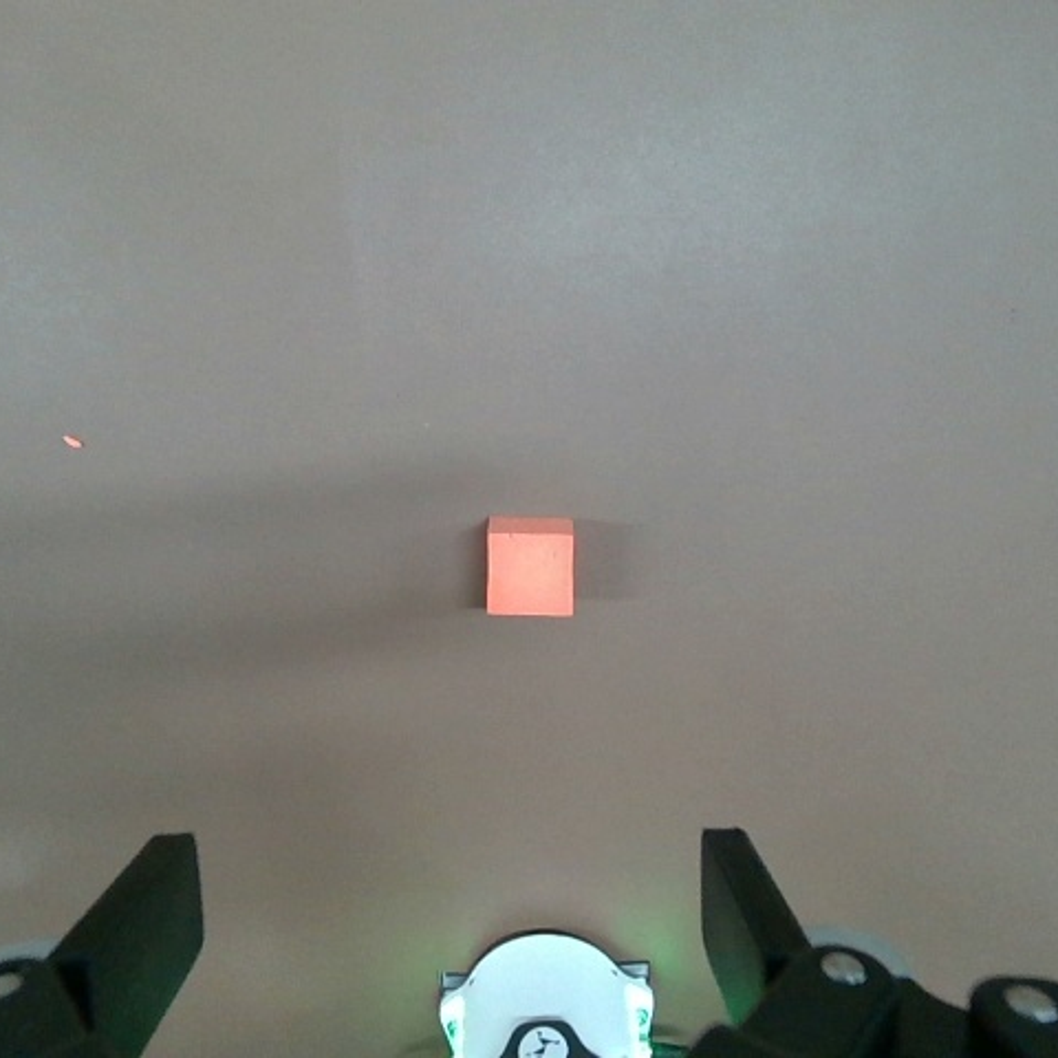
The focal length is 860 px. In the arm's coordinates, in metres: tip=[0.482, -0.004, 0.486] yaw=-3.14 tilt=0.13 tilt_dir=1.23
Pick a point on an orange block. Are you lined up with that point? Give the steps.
Orange block: pixel (530, 569)
Spot straight below the gripper: (514, 458)
Gap right in the picture ≈ 0.012 m
Gap up in the picture ≈ -0.071 m
Picture right, in the arm's axes = (cos(yaw), sin(yaw)) = (cos(-3.14), sin(-3.14)) = (-1.000, -0.002)
Picture up, in the arm's axes = (-sin(yaw), cos(yaw)) = (0.002, -1.000)
Move = gap right × picture right + gap up × picture up = 0.012 × (-1.000, -0.002) + (-0.071) × (0.002, -1.000) = (-0.012, 0.071) m
Goal = tip + move = (0.482, -0.004) + (-0.012, 0.071) = (0.470, 0.067) m
Distance to move = √((-0.012)² + 0.071²) = 0.072 m
Lined up (within 0.02 m)? 0.072 ≥ 0.02, so no
